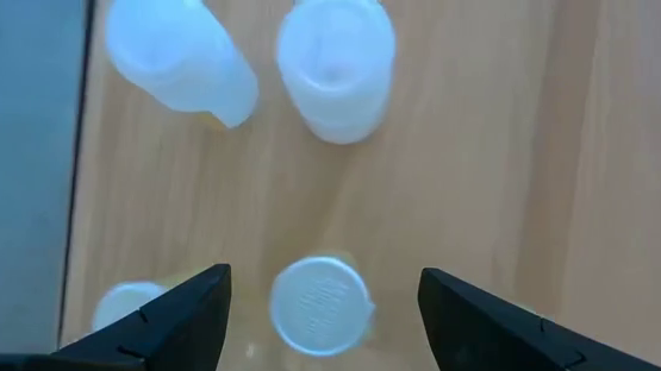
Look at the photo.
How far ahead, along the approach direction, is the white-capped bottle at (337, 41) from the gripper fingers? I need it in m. about 0.014 m
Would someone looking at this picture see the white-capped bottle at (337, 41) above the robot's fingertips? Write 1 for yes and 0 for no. 1
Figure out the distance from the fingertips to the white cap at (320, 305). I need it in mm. about 8 mm
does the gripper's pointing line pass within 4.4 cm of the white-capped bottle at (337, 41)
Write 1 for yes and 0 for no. 0
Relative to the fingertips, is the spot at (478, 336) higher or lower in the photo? lower
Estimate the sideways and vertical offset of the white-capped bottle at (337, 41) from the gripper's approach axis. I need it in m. 0.002 m to the right, then 0.065 m up
